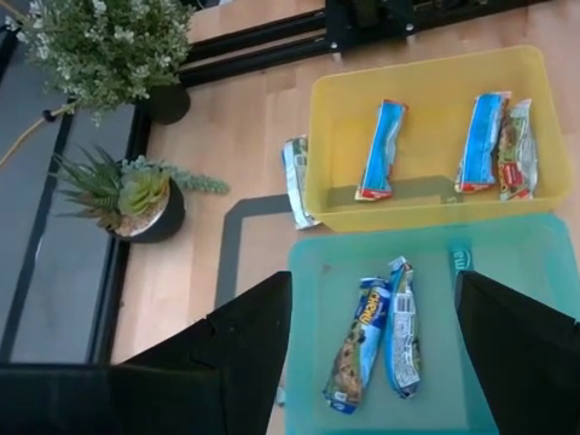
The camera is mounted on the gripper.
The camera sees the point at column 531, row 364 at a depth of 66 mm.
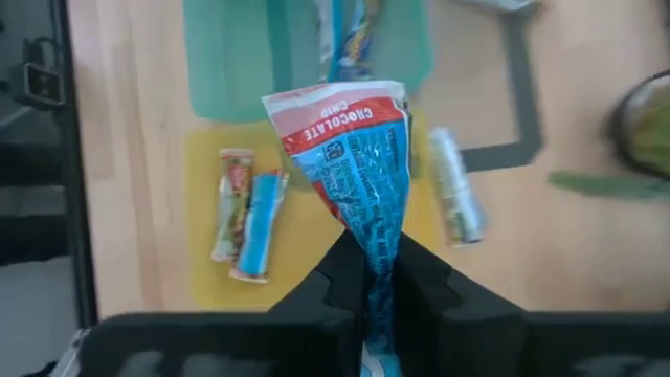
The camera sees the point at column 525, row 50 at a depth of 379 mm.
